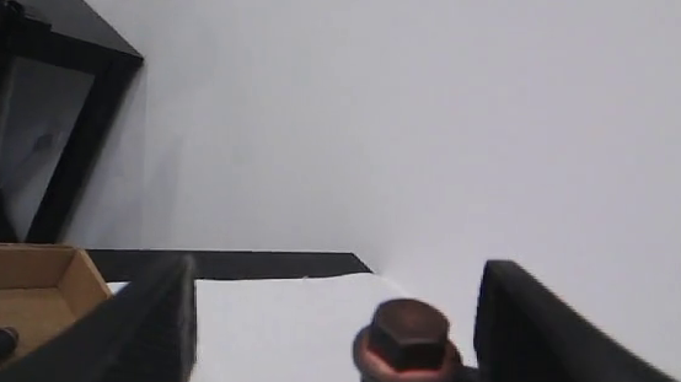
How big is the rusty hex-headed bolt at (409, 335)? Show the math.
Actual size ≈ 1.4 cm
Endpoints: (368, 331), (446, 340)
Size in pixels = √((446 - 368)² + (340 - 331)²) = 79 px
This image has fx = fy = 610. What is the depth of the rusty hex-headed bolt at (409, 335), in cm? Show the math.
Depth = focal length × actual size / size in pixels = 610 × 1.4 / 79 = 10.8 cm
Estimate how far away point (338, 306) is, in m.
0.75
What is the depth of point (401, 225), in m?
0.89
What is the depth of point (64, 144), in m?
1.51
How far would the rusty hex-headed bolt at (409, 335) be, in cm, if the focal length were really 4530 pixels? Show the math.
Depth = focal length × actual size / size in pixels = 4530 × 1.4 / 79 = 80.3 cm
